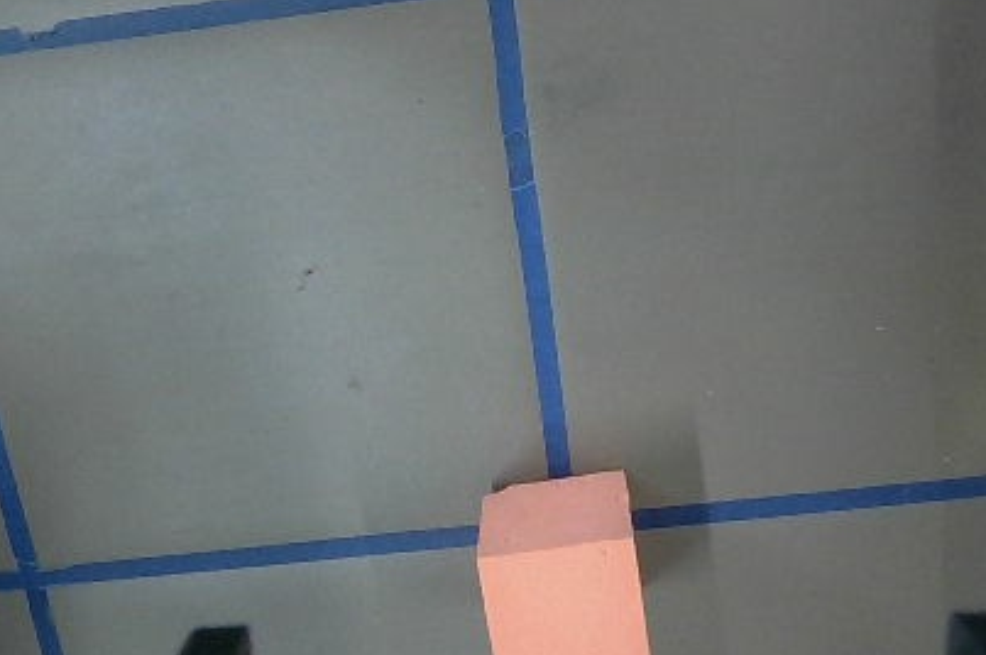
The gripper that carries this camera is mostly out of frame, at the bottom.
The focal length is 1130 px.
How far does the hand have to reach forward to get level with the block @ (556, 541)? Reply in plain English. The block @ (556, 541) lies ahead of the gripper tips, along the gripper axis, by 27.5 cm.
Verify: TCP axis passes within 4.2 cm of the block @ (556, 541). No
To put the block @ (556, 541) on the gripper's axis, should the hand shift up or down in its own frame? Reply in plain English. In gripper coordinates, the vertical direction toward the block @ (556, 541) is down.
